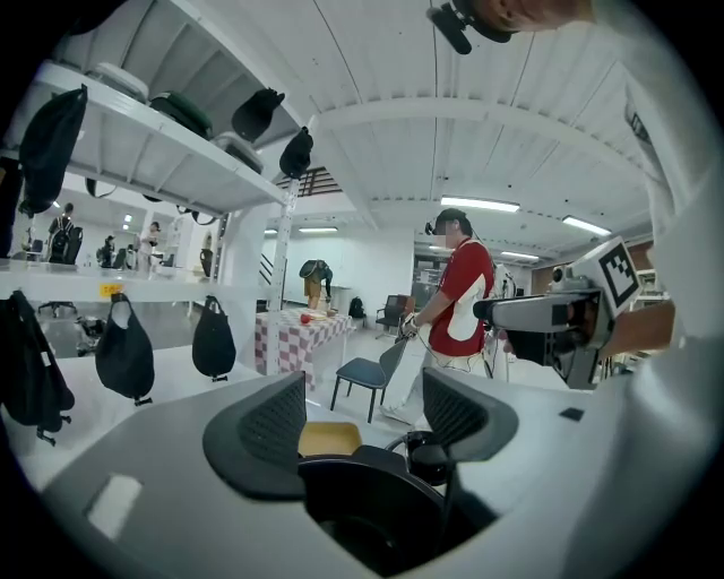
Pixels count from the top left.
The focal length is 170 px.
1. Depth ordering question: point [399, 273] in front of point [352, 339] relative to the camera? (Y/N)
N
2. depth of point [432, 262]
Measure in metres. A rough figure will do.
Around 4.6 metres
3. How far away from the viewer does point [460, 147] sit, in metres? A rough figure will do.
Around 1.6 metres
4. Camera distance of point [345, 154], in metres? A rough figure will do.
Around 2.1 metres
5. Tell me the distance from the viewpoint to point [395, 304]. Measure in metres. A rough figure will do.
Around 3.8 metres
